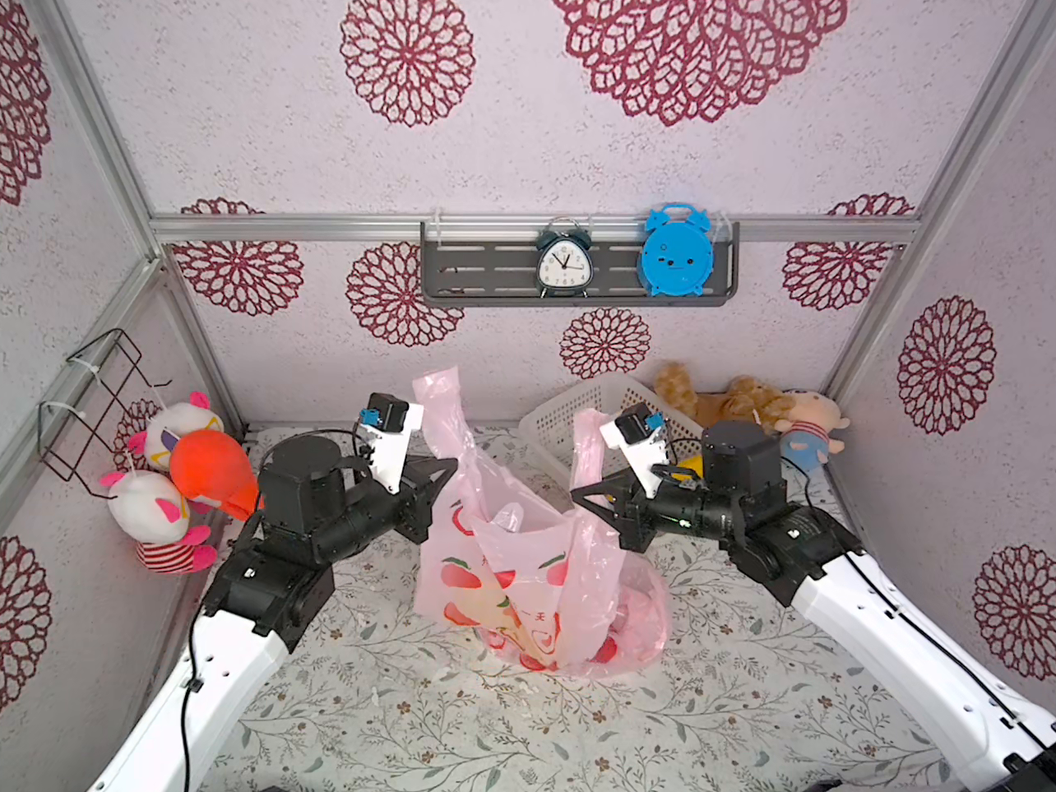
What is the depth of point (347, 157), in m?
0.879
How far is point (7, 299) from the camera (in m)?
0.697
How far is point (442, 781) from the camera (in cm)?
81.9
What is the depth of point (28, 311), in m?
0.728
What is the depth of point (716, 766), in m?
0.831
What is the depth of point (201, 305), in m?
1.064
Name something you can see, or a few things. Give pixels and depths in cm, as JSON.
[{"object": "blue alarm clock", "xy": [677, 251], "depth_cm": 91.5}, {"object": "white plush toy yellow glasses", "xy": [170, 422], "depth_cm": 97.2}, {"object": "dark green alarm clock", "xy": [564, 265], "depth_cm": 91.8}, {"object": "white pink striped plush toy", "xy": [146, 507], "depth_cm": 83.9}]
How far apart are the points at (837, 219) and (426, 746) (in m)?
1.002
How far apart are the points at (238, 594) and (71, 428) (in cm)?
44.6
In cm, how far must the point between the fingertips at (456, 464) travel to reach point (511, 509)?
8.5
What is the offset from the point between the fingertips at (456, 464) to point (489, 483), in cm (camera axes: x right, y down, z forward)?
3.7, 2.1, 7.4
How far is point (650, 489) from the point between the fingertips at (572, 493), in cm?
10.3
